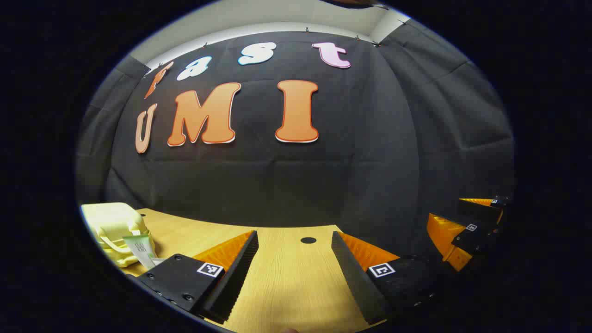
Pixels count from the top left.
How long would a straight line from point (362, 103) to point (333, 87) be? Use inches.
About 6.4 inches apart.
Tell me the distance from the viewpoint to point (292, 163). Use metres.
It's 0.591 metres away.
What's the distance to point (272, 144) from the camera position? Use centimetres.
Close to 58.1 centimetres.
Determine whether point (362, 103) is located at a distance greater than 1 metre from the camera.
No
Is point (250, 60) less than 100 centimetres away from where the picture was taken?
Yes
